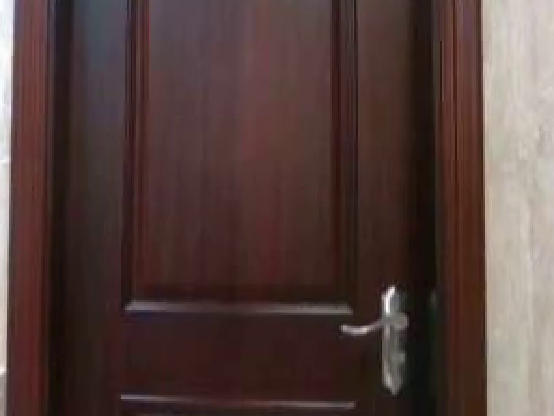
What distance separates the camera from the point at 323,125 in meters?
1.192

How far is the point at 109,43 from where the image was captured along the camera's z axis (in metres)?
1.169

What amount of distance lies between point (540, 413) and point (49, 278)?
2.779ft

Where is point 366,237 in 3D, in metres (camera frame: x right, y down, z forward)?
(0.162, 0.044, 1.177)

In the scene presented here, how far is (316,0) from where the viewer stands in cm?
121.6

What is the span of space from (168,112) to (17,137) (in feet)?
0.957

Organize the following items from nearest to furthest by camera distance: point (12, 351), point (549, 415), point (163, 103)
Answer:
point (12, 351), point (549, 415), point (163, 103)

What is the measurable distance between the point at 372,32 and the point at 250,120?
0.261m

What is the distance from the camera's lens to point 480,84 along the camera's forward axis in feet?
3.622

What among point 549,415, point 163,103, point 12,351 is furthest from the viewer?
point 163,103

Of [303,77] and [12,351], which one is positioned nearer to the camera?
[12,351]

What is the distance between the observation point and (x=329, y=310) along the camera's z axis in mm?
1156

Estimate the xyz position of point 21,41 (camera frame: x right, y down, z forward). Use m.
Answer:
(-0.457, -0.227, 1.038)

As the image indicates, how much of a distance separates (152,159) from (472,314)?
1.967ft

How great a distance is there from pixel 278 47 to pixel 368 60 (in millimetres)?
169

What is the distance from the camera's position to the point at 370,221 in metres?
1.180

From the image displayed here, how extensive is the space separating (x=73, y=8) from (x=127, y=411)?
60.5cm

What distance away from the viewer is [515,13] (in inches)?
45.13

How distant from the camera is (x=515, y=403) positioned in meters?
1.074

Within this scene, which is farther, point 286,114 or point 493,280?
point 286,114

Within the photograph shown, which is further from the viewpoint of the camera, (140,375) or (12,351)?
(140,375)

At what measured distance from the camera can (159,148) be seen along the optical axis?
115.7cm

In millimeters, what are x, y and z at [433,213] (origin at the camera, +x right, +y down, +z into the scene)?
(267, 10, 1123)
